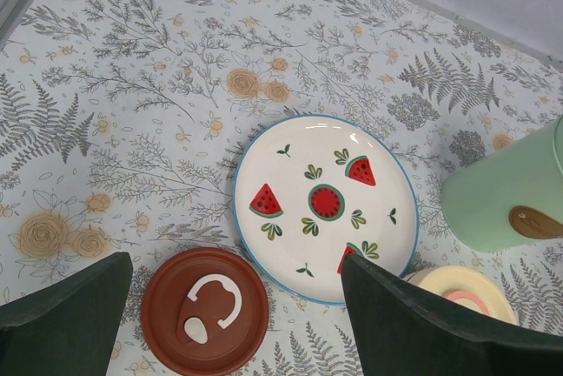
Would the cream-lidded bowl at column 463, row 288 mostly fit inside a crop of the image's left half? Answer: No.
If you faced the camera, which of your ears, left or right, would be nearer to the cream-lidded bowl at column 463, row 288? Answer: Left.
